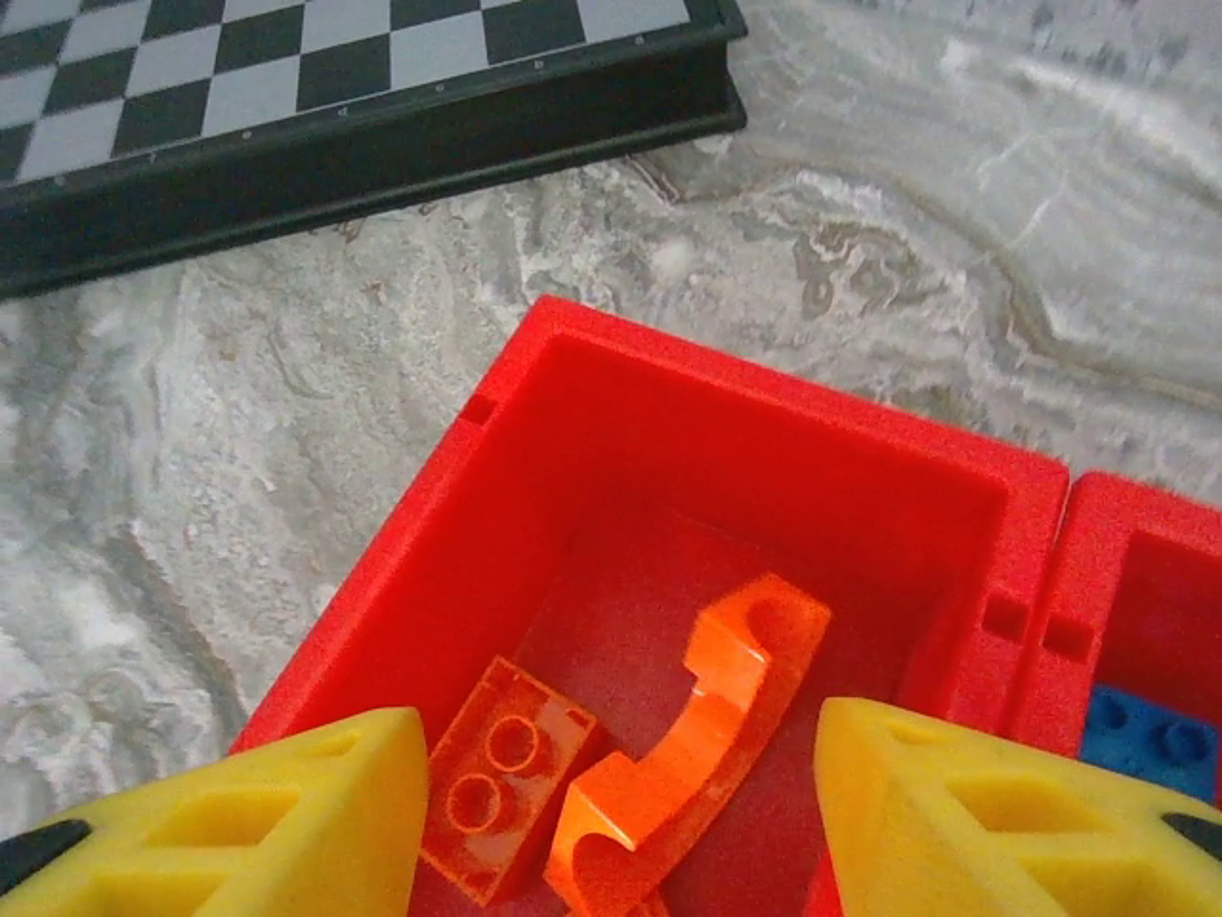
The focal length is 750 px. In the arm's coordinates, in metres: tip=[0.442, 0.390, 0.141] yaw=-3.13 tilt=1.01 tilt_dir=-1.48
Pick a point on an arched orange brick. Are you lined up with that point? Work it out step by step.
Arched orange brick: pixel (699, 736)
Going straight down, the gripper lands at: (673, 820)
Offset right in the picture: about 0.006 m
Offset up in the picture: about 0.018 m
Picture right, in the arm's axes = (cos(yaw), sin(yaw)) = (cos(-3.13), sin(-3.13)) = (-1.000, -0.012)
Picture up, in the arm's axes = (-sin(yaw), cos(yaw)) = (0.012, -1.000)
Move = offset right * picture right + offset up * picture up = 0.006 * (-1.000, -0.012) + 0.018 * (0.012, -1.000) = (-0.006, -0.018) m
Goal = tip + move = (0.442, 0.390) + (-0.006, -0.018) = (0.436, 0.372) m
Distance to move = sqrt((-0.006)^2 + (-0.018)^2) = 0.019 m
Lined up (within 0.02 m)? 0.019 < 0.02, so yes
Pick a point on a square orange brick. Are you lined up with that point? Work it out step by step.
Square orange brick: pixel (501, 765)
Going straight down, the gripper lands at: (673, 820)
Offset right in the picture: about -0.041 m
Offset up in the picture: about 0.013 m
Picture right, in the arm's axes = (cos(yaw), sin(yaw)) = (cos(-3.13), sin(-3.13)) = (-1.000, -0.012)
Picture up, in the arm's axes = (-sin(yaw), cos(yaw)) = (0.012, -1.000)
Move = offset right * picture right + offset up * picture up = -0.041 * (-1.000, -0.012) + 0.013 * (0.012, -1.000) = (0.041, -0.013) m
Goal = tip + move = (0.442, 0.390) + (0.041, -0.013) = (0.483, 0.377) m
Distance to move = sqrt(0.041^2 + (-0.013)^2) = 0.043 m
Lined up (within 0.02 m)? 0.043 >= 0.02, so no
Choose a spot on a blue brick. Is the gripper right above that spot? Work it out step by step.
Blue brick: pixel (1144, 736)
Going straight down, the gripper lands at: (673, 820)
Offset right in the picture: about 0.105 m
Offset up in the picture: about 0.014 m
Picture right, in the arm's axes = (cos(yaw), sin(yaw)) = (cos(-3.13), sin(-3.13)) = (-1.000, -0.012)
Picture up, in the arm's axes = (-sin(yaw), cos(yaw)) = (0.012, -1.000)
Move = offset right * picture right + offset up * picture up = 0.105 * (-1.000, -0.012) + 0.014 * (0.012, -1.000) = (-0.105, -0.015) m
Goal = tip + move = (0.442, 0.390) + (-0.105, -0.015) = (0.337, 0.375) m
Distance to move = sqrt((-0.105)^2 + (-0.015)^2) = 0.106 m
Lined up (within 0.02 m)? 0.106 >= 0.02, so no
